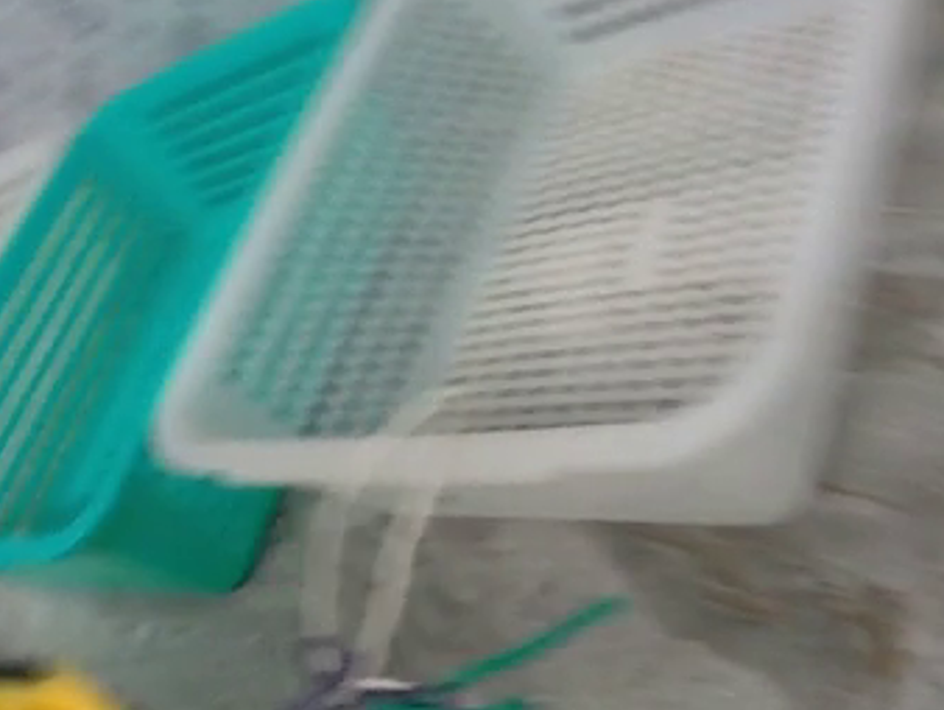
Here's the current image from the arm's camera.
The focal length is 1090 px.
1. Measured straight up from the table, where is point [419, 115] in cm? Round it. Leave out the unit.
6
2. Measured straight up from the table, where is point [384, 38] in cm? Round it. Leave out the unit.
9
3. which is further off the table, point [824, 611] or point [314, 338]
point [314, 338]
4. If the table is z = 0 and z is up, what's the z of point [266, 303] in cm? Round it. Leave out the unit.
9
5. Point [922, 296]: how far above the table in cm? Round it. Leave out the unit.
0
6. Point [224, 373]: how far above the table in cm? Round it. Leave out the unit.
9
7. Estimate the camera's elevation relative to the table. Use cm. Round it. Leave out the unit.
31
